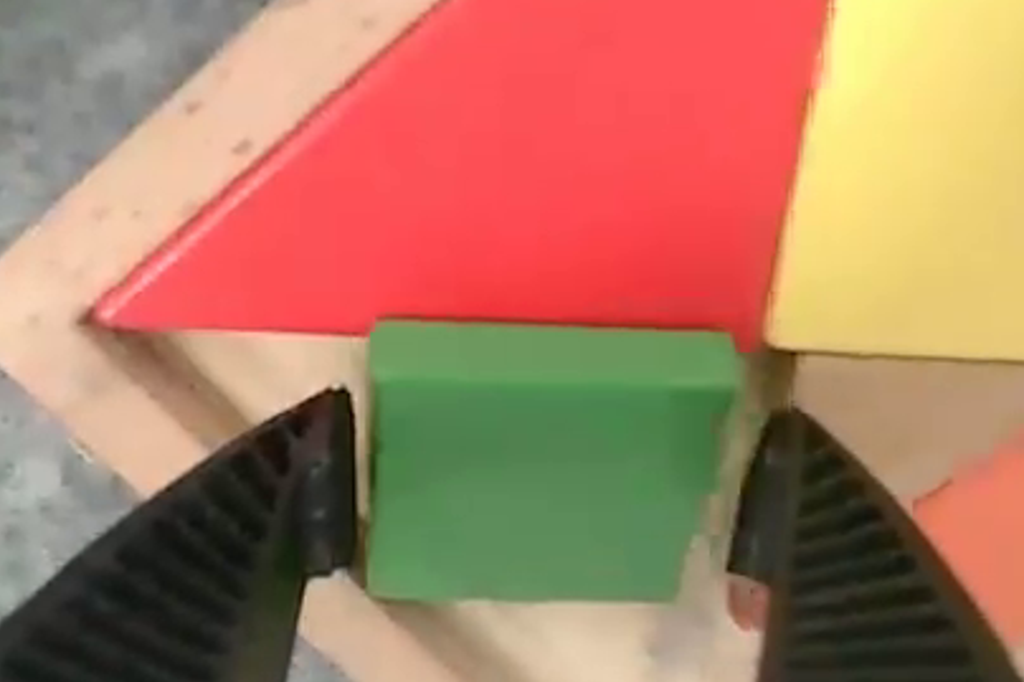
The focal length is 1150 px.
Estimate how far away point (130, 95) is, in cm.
11.8
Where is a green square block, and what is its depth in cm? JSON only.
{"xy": [551, 460], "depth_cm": 11.8}
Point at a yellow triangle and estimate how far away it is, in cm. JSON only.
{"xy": [984, 100], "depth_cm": 10.9}
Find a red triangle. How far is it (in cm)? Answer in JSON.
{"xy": [604, 74], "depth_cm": 10.8}
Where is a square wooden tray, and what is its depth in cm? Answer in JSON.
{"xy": [378, 21], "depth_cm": 10.8}
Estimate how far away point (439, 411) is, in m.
0.115
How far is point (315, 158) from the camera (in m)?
0.111
